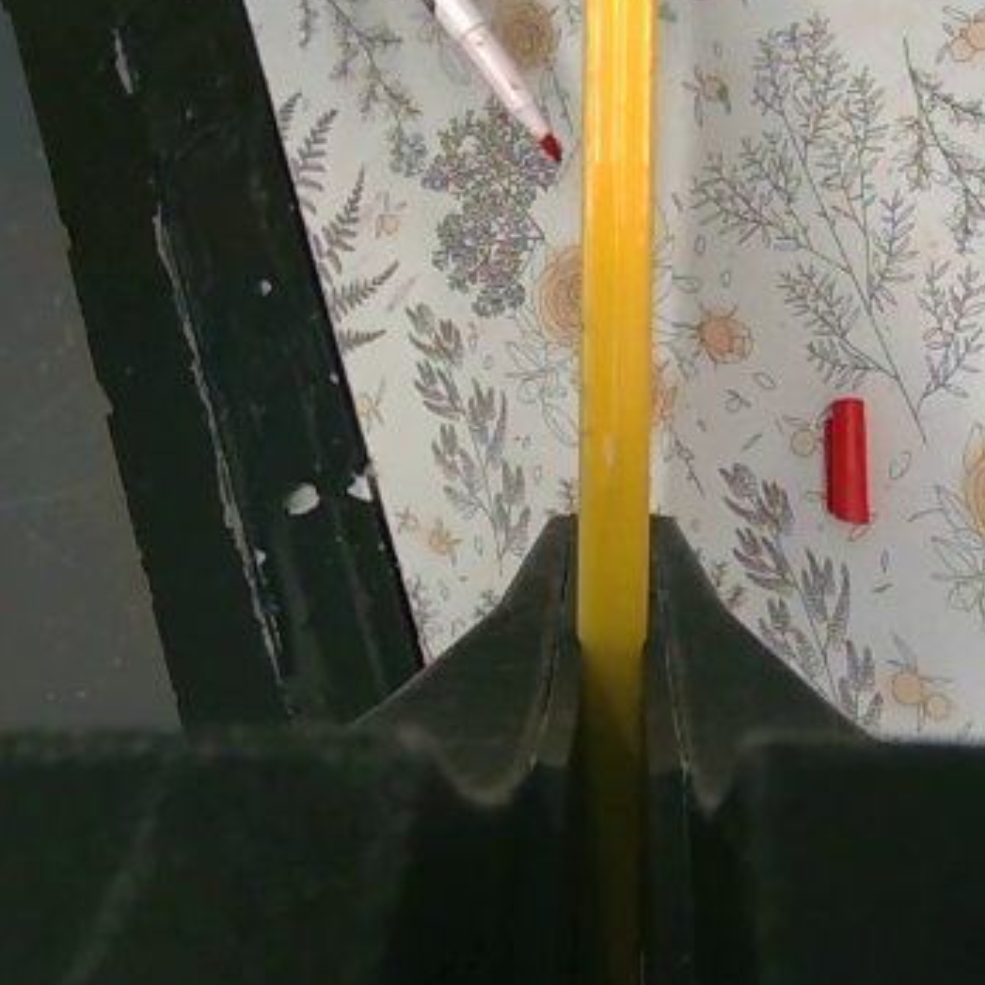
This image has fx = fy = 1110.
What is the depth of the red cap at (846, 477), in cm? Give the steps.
Actual span ≈ 4.2 cm
Edges: (843, 399), (848, 523)
Span in the image = √((848 − 843)² + (523 − 399)²) = 124 px
Distance = focal length × actual span / span in the image = 1110 × 4.2 / 124 = 37.6 cm
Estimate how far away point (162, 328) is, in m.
0.482
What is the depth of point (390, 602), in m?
0.438
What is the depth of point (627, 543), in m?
0.105
